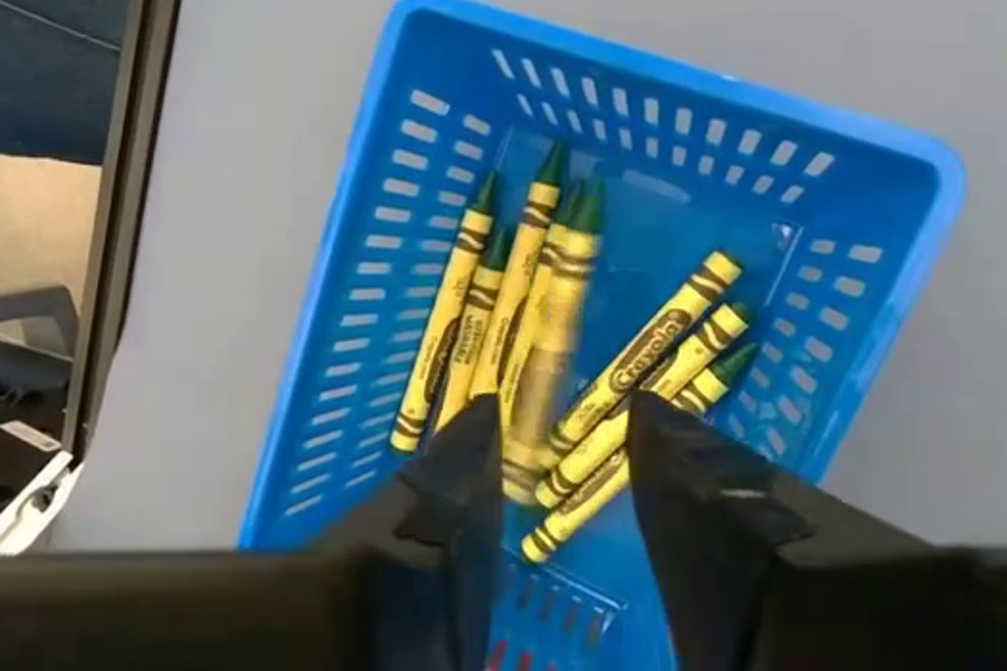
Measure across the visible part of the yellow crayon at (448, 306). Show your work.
Physical size: about 8.9 cm
Edge pixels: (401, 451), (493, 172)
Apparent size = sqrt((493 - 401)^2 + (451 - 172)^2) = 294 px
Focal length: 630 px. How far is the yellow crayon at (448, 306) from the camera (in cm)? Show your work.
Depth = focal length * physical size / apparent size = 630 * 8.9 / 294 = 19.1 cm
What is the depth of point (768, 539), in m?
0.060
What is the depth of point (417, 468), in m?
0.075
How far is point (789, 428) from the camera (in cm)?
12.7
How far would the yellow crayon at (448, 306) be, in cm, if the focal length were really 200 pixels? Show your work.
Depth = focal length * physical size / apparent size = 200 * 8.9 / 294 = 6.1 cm
